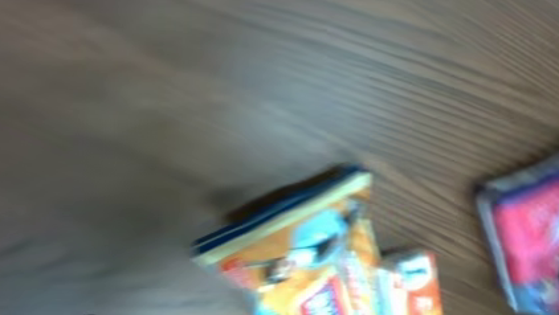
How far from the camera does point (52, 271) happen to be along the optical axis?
0.335 meters

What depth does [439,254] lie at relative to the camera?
380 millimetres

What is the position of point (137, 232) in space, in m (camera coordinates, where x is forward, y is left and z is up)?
(0.341, 0.108, -0.058)

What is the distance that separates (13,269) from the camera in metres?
0.331

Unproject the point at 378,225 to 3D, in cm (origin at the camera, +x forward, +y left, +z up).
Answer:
(36.9, -8.7, -6.0)

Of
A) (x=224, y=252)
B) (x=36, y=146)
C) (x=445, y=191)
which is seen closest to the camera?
(x=224, y=252)

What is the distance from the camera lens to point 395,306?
34.0 cm

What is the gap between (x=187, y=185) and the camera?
1.125 ft

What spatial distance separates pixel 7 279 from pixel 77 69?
0.162 meters

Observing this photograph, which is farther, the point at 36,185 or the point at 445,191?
the point at 445,191

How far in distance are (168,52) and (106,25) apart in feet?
0.145

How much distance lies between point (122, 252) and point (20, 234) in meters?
0.070

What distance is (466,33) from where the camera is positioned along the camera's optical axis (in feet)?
1.197

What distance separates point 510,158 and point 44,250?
0.398 metres

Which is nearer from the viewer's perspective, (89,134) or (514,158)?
(89,134)

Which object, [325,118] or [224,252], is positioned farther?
[325,118]

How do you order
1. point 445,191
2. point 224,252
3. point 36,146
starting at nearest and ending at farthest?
point 224,252
point 36,146
point 445,191

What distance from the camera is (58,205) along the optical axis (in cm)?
33.1

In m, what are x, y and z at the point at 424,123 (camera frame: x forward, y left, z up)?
(0.367, -0.127, 0.029)

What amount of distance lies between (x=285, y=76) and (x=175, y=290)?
192mm

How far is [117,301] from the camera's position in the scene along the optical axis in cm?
34.3

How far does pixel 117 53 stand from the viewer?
328 mm

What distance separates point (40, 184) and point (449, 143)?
0.327 m
